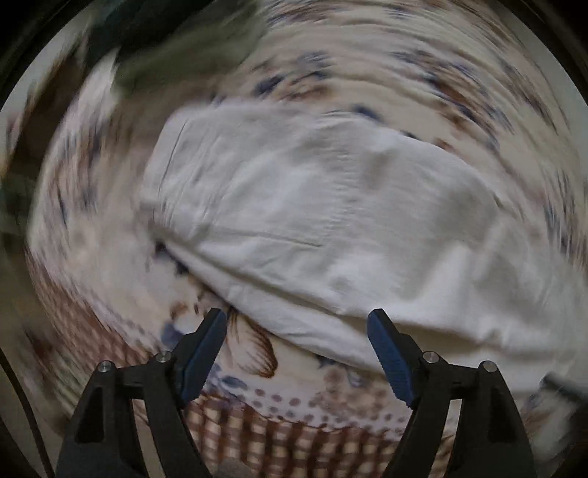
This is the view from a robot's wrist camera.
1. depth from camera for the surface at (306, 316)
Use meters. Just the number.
0.207
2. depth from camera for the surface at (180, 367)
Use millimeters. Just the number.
63
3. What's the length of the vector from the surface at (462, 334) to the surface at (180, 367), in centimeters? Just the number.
25.8
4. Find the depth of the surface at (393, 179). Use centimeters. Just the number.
20.7
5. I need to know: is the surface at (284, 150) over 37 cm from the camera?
No
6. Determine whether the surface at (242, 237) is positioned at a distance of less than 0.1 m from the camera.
No
